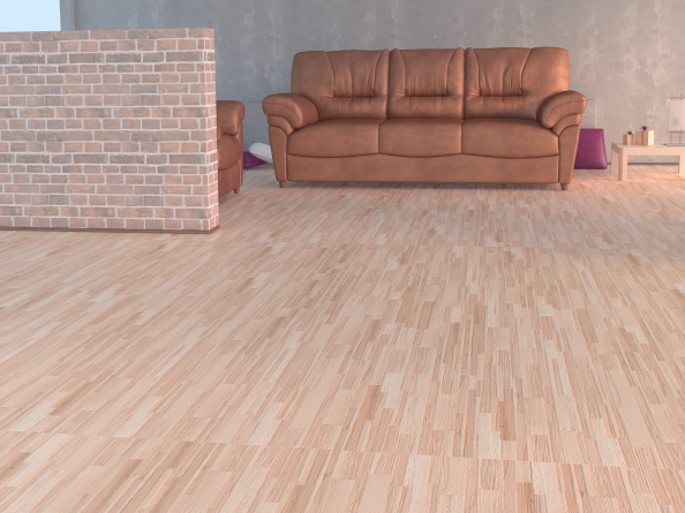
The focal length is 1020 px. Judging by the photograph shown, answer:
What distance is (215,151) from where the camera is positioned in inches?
211

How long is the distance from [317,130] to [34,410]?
4613 mm

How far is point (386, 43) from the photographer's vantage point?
8.55 metres

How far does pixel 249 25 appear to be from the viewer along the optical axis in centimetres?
868

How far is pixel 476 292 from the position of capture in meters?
3.94

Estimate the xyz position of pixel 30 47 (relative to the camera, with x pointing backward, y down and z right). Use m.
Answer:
(-5.22, -1.09, -1.63)

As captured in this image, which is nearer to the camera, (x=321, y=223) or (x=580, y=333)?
(x=580, y=333)

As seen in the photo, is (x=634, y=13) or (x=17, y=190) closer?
(x=17, y=190)

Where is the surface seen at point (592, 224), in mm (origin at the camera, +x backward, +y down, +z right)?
(-5505, -175, 1323)

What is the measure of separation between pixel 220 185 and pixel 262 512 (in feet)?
14.4

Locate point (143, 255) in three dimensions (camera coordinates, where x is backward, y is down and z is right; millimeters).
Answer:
(-4708, -5, -922)

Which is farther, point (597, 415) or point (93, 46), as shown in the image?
point (93, 46)

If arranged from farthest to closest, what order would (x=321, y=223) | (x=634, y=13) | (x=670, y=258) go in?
(x=634, y=13)
(x=321, y=223)
(x=670, y=258)

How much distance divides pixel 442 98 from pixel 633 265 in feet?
11.0

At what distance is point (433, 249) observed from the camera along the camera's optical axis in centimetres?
481

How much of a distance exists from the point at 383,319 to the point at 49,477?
5.09ft

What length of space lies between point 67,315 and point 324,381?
119 cm

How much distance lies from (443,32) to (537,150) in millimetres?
2074

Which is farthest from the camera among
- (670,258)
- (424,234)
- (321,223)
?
(321,223)

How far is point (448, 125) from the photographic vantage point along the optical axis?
692 centimetres

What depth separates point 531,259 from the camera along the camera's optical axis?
4.55 m

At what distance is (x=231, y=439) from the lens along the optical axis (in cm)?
243

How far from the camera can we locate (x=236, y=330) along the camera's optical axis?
3.40 metres
